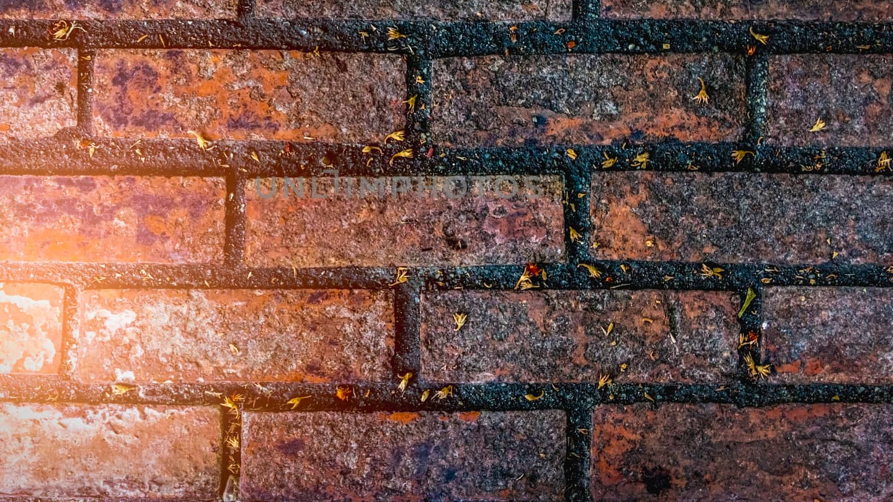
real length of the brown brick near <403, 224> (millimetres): 213
